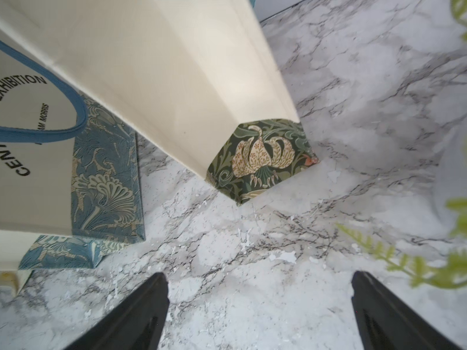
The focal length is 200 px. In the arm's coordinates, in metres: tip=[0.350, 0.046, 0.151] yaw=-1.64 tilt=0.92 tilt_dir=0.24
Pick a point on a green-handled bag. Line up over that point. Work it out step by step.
Green-handled bag: at (186, 76)
Going straight down, the gripper lands at: (304, 272)
Gap right in the image ≈ -0.046 m
Gap up in the image ≈ 0.122 m
Image right, in the arm's axes = (cos(yaw), sin(yaw)) = (cos(-1.64), sin(-1.64)) = (-0.069, -0.998)
Image up, in the arm's axes = (-sin(yaw), cos(yaw)) = (0.998, -0.069)
Move = gap right · image right + gap up · image up = -0.046 · (-0.069, -0.998) + 0.122 · (0.998, -0.069) = (0.125, 0.037) m
Target = tip + move = (0.350, 0.046) + (0.125, 0.037) = (0.475, 0.083) m
Distance to move = √(0.125² + 0.037²) = 0.130 m
Lined up to begin with (within 0.02 m)? 0.130 ≥ 0.02, so no
